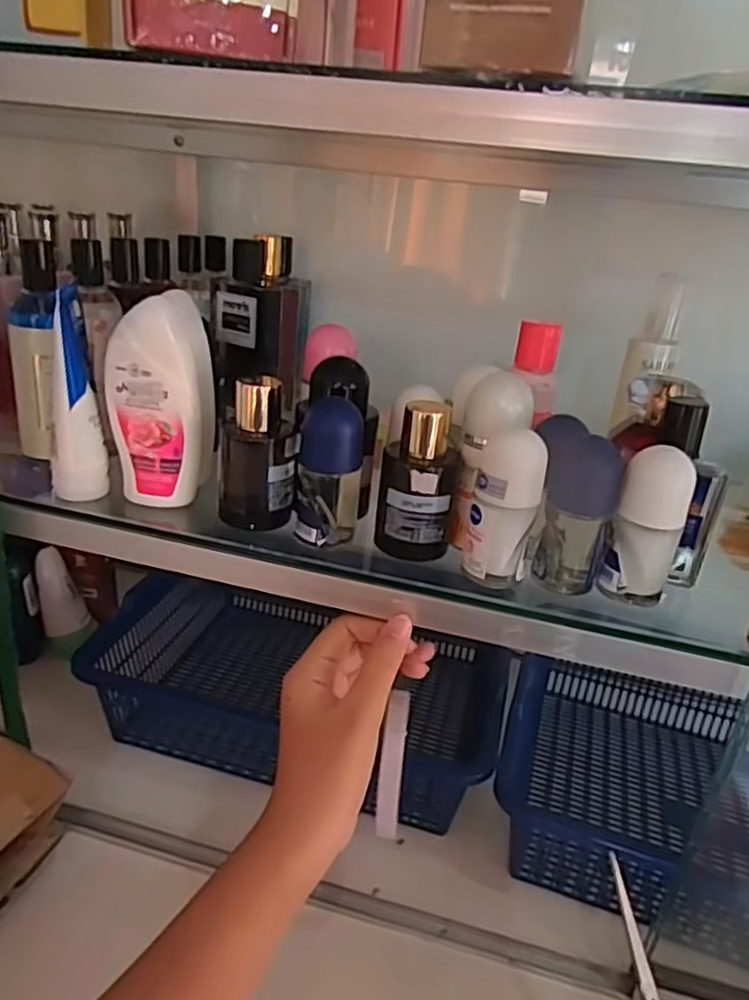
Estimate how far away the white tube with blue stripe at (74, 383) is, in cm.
41.3
